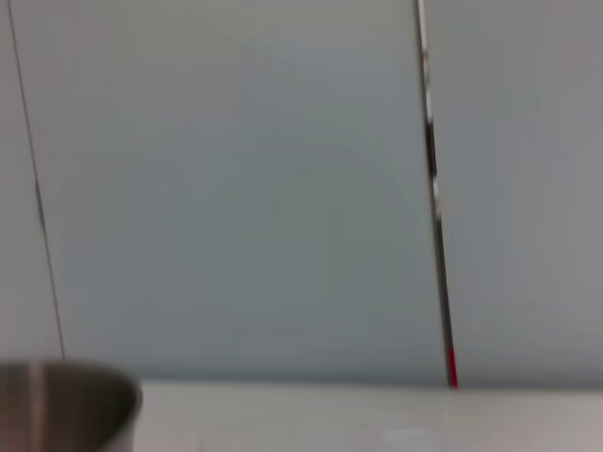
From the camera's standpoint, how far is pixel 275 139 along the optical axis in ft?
1.679

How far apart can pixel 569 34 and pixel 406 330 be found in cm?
26.9

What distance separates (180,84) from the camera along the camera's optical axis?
532 mm

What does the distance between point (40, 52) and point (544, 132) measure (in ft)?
1.569

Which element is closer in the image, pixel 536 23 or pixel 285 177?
pixel 536 23

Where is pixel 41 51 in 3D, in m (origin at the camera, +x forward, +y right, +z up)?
(0.575, -0.265, 0.176)

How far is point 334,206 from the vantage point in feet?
1.656

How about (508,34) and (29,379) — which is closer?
(29,379)

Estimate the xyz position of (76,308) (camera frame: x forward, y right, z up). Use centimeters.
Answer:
(61.2, -24.5, -8.6)

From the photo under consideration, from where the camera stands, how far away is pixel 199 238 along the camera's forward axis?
21.75 inches

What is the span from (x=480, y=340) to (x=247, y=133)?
273 mm

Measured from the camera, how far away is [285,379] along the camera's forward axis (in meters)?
0.549

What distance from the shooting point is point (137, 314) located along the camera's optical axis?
58.9 centimetres

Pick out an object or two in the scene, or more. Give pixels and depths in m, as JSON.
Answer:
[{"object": "bowl", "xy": [67, 404], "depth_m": 0.303}]

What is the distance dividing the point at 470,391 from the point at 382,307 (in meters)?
0.101

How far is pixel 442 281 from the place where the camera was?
0.487 m

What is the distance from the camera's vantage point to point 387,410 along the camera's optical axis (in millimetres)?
465

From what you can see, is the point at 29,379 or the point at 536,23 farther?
the point at 536,23
